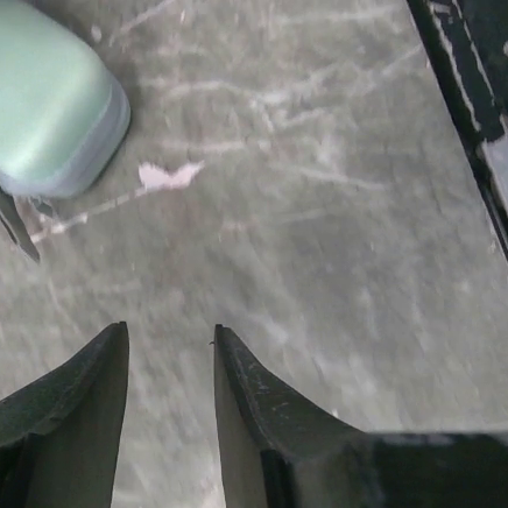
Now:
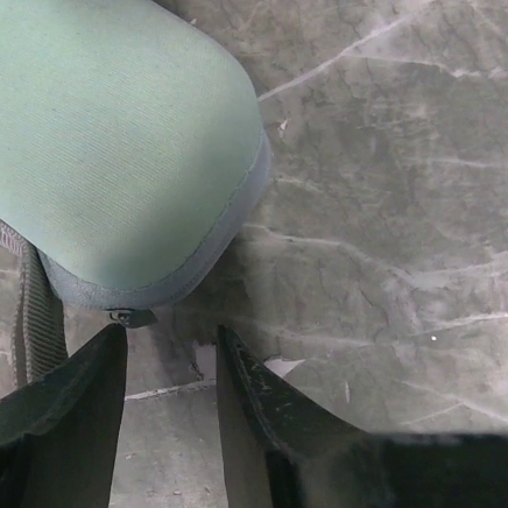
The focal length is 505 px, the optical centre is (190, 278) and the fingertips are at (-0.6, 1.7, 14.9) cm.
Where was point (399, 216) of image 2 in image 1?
[254, 60]
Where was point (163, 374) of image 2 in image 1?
[98, 191]
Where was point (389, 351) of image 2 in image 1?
[256, 146]
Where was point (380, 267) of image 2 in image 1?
[246, 94]
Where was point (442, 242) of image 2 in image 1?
[281, 72]
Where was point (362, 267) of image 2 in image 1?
[236, 95]
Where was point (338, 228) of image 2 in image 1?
[220, 74]
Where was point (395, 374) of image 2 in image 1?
[261, 160]
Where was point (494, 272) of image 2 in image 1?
[313, 84]
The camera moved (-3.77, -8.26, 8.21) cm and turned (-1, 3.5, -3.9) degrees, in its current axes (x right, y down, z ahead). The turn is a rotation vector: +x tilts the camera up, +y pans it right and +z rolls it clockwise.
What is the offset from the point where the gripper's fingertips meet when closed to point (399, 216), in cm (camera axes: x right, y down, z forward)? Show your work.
Same point in image 1: (254, 60)
Lens distortion: small
With the camera's turn undone = (254, 60) rotated by (1, -3.5, 3.9) degrees = (238, 55)
Shift in x = 238 - 399 = -161 px
Pixels from centre = 238 - 190 = 48 px
Depth = (focal length × move right - pixels from centre × move ahead) / shift = (505 × (-3.77) - 48 × 8.21) / (-161) = (-1903.85 - 394.08) / (-161) = -2297.93 / (-161) = 14.3 cm
Right of the camera = (x - centre x) × depth / focal length = (399 - 190) × 14.3 / 505 = 5.9 cm
Down from the camera = (y - centre y) × depth / focal length = (216 - 278) × 14.3 / 505 = -1.8 cm
Offset = (right, down, depth) - fingertips = (5.9, -1.8, 14.3) - (-0.6, 1.7, 14.9) = (6.5, -3.5, -0.6) cm
Between the fingers? no
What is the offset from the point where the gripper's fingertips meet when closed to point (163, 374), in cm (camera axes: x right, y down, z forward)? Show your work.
Same point in image 1: (98, 191)
Lens distortion: small
With the camera's turn undone = (98, 191) rotated by (1, -3.5, 3.9) degrees = (72, 174)
Shift in y = 174 - 374 = -200 px
Pixels from centre = 174 - 278 = -104 px
Depth = (focal length × move down - pixels from centre × move ahead) / shift = (505 × (-8.26) - (-104) × 8.21) / (-200) = (-4171.3 - (-853.84)) / (-200) = -3317.46 / (-200) = 16.6 cm
Right of the camera = (x - centre x) × depth / focal length = (163 - 190) × 16.6 / 505 = -0.9 cm
Down from the camera = (y - centre y) × depth / focal length = (374 - 278) × 16.6 / 505 = 3.2 cm
Offset = (right, down, depth) - fingertips = (-0.9, 3.2, 16.6) - (-0.6, 1.7, 14.9) = (-0.3, 1.5, 1.7) cm
Between the fingers? no
